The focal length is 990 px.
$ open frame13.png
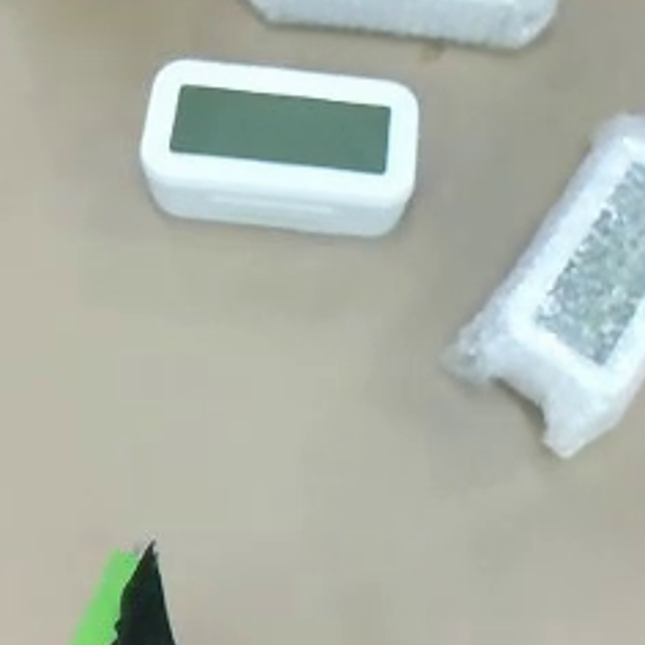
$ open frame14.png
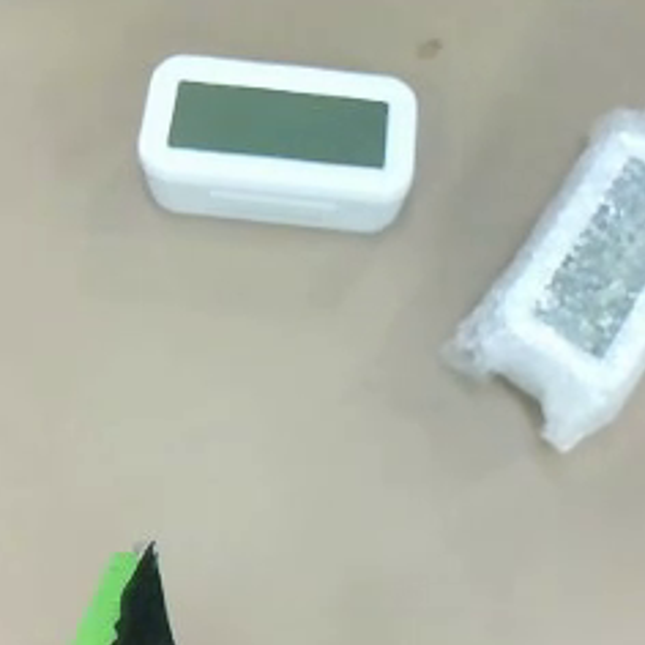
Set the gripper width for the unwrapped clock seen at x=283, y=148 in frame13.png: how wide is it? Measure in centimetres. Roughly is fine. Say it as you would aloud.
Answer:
eight centimetres
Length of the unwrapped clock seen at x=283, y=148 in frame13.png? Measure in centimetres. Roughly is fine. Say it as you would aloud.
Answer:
fourteen centimetres
